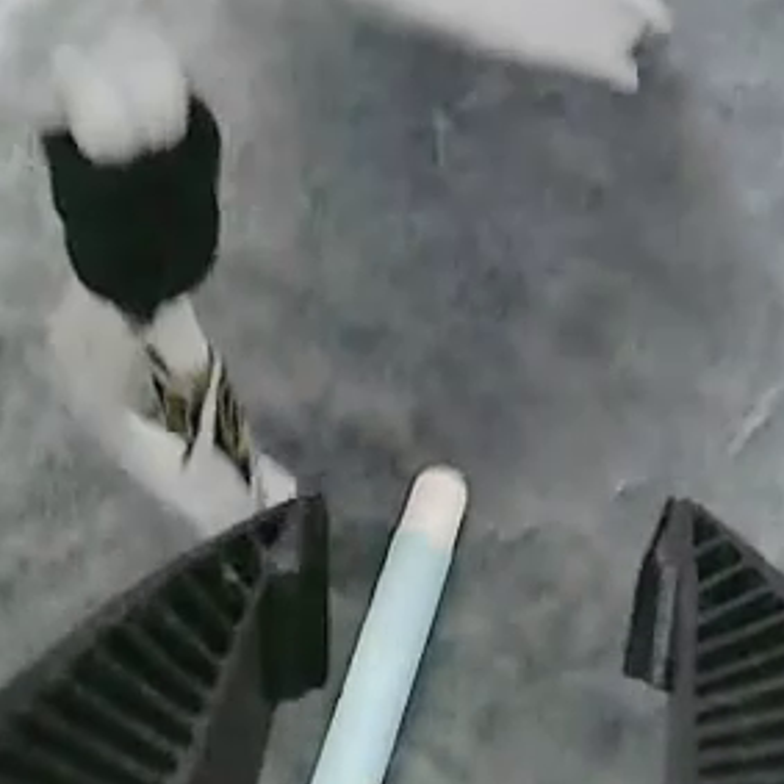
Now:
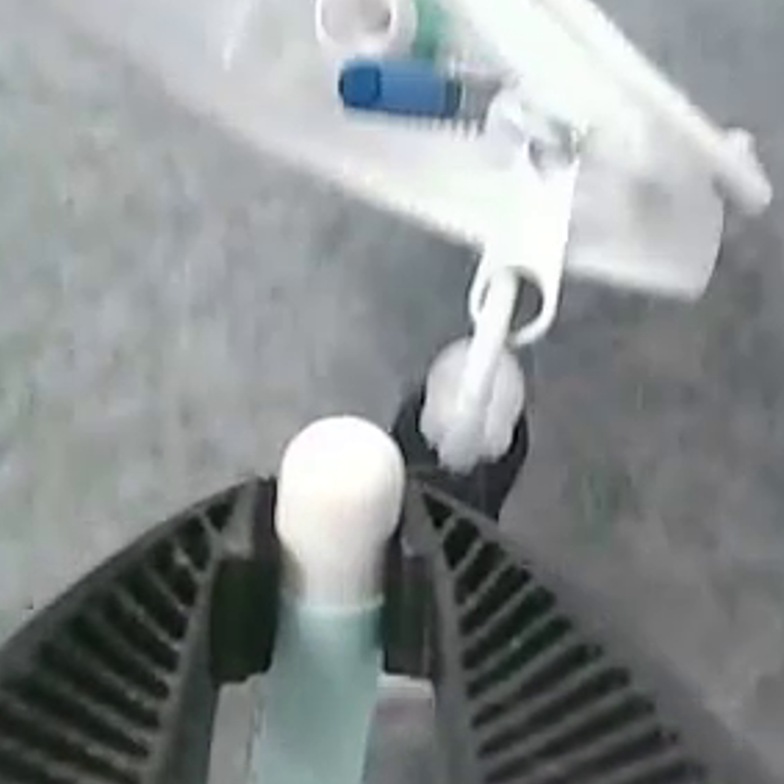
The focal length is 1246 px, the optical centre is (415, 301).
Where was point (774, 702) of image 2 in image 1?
[646, 514]
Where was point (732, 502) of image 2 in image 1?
[627, 316]
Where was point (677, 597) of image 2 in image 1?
[561, 406]
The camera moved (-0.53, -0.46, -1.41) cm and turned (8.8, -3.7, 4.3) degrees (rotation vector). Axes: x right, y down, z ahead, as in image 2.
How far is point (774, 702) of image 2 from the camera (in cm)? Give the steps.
Same point in image 1: (646, 514)
Lens distortion: small
Corrected for the turn = (646, 514) rotated by (-8.8, 3.7, -4.3) degrees = (765, 700)
Disparity in x = 765 - 774 = -9 px, too small to triangulate
Depth: about 25.5 cm
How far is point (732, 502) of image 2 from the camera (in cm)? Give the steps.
Same point in image 1: (627, 316)
Lens distortion: small
Corrected for the turn = (627, 316) rotated by (-8.8, 3.7, -4.3) degrees = (722, 491)
Disparity in y = 491 - 502 = -11 px
Pixels from centre = 491 - 301 = 190 px
Depth = (focal length * move down - pixels from centre * move ahead) / disparity = (1246 * (-0.46) - 190 * (-1.41)) / (-11) = (-573.16 - (-267.9)) / (-11) = -305.26 / (-11) = 27.8 cm
